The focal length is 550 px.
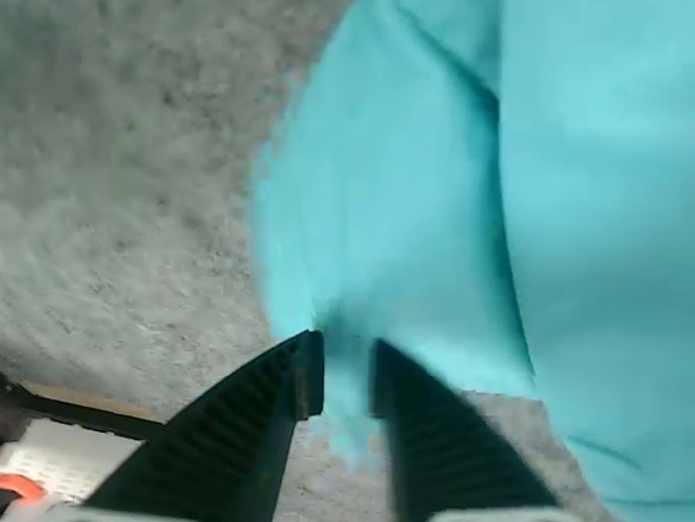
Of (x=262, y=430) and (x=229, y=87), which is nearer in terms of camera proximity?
(x=262, y=430)

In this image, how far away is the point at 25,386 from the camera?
0.237m

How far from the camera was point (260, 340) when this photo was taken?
18.6 cm

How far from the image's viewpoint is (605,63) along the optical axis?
0.341 ft

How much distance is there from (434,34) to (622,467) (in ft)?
0.463

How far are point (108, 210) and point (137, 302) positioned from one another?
0.122 ft

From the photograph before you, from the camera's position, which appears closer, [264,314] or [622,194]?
[622,194]

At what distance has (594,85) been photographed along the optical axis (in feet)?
0.347

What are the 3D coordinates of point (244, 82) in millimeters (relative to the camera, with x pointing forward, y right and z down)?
(128, -24, -41)

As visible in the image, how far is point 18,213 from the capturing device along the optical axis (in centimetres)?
17.0

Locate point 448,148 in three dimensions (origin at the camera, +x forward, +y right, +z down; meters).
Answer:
(0.119, 0.022, -0.024)

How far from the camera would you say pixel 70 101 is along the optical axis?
0.141 meters

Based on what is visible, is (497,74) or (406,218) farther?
(406,218)

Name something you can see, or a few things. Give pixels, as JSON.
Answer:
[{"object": "teal shirt", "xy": [545, 185]}]

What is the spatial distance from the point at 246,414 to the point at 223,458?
12 millimetres

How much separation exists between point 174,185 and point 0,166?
0.053 m

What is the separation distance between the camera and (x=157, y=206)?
0.517 feet

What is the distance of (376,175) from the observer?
128 millimetres
